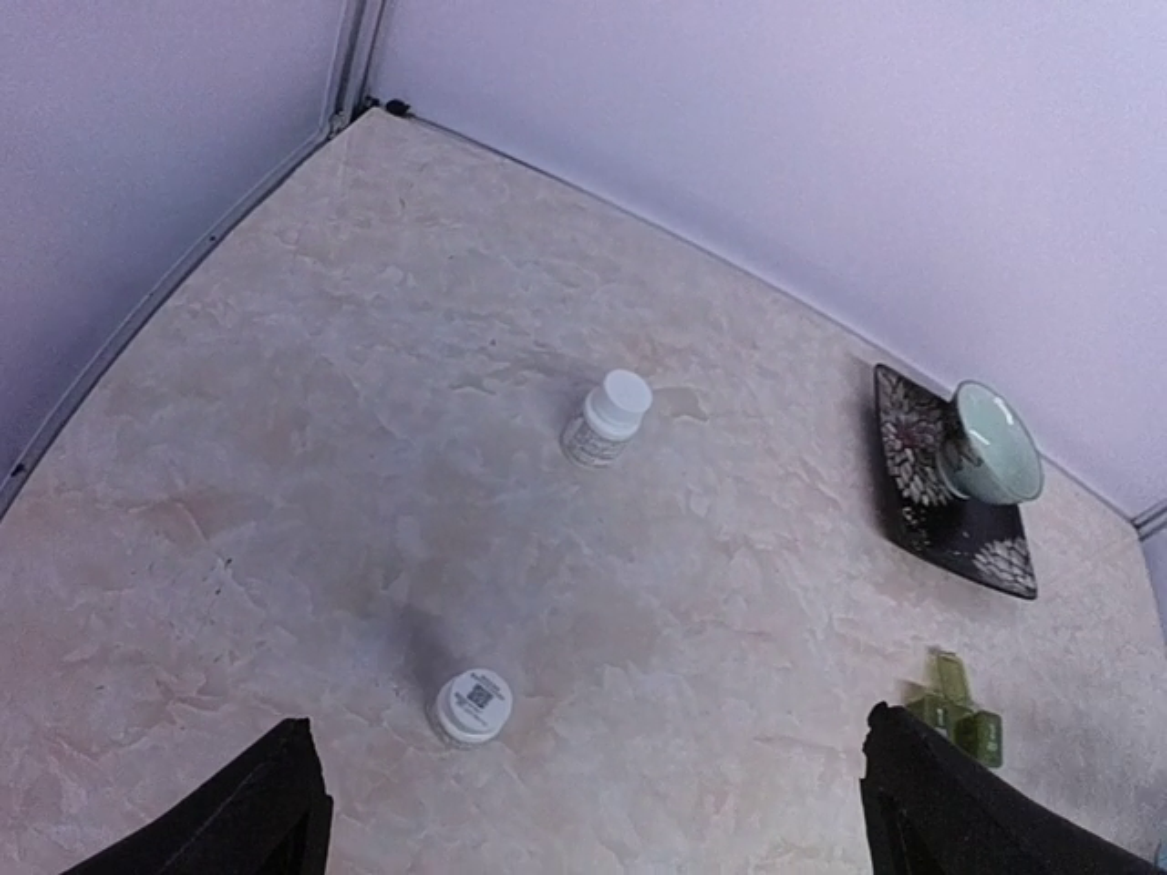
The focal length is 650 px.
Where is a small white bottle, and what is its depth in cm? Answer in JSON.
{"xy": [606, 423], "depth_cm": 34.6}
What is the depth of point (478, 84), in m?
0.51
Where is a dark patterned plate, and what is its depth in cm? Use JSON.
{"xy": [967, 536], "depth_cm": 48.1}
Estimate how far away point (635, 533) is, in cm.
36.8
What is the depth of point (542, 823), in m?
0.26
